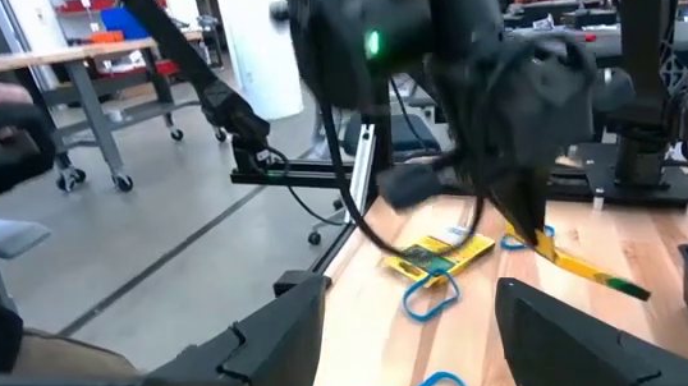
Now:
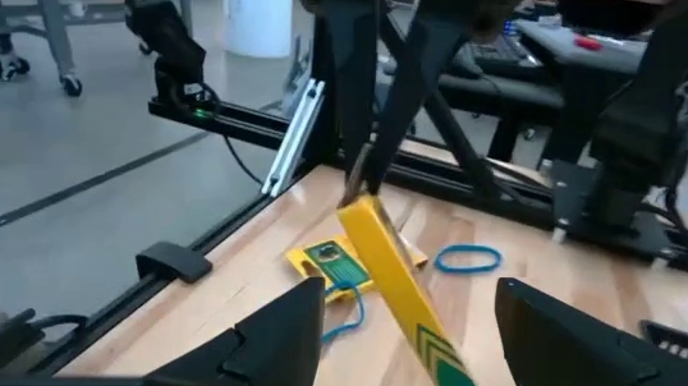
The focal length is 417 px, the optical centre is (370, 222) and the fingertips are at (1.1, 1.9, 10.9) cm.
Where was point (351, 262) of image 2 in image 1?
[435, 256]
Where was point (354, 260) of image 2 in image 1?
[437, 254]
